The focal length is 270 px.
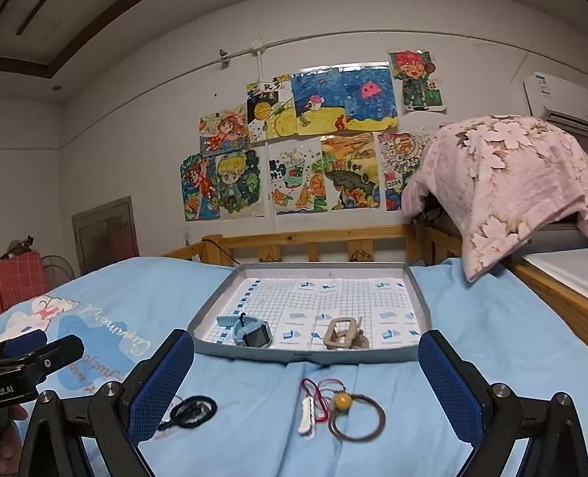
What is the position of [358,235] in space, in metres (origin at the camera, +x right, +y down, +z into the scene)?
(0.293, -0.016, 1.211)

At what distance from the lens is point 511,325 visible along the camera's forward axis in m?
0.236

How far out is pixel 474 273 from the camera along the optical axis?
371 mm

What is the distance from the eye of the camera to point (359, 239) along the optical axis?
121.0 cm

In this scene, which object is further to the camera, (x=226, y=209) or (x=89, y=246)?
(x=89, y=246)

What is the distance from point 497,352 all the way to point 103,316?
23.80 inches

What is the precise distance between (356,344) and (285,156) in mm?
1112

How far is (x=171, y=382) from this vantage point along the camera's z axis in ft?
0.257

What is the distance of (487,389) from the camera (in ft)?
0.182

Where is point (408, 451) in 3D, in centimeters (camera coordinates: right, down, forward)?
(9.0, 16.7, 14.7)

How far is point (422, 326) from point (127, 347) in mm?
459

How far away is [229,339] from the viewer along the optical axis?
0.390 metres

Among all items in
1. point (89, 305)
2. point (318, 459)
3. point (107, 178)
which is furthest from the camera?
point (107, 178)

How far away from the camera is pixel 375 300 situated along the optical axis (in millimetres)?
437

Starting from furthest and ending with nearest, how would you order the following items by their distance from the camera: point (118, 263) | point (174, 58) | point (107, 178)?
point (107, 178)
point (174, 58)
point (118, 263)

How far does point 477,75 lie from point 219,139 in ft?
4.709

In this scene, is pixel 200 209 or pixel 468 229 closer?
pixel 468 229

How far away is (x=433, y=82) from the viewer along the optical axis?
3.408 ft

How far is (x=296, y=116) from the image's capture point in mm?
1237

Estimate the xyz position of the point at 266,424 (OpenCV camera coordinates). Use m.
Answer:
(-0.027, 0.172, 0.206)

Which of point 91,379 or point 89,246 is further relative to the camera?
point 89,246

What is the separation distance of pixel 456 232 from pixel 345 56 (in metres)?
1.022

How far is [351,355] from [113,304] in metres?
0.443
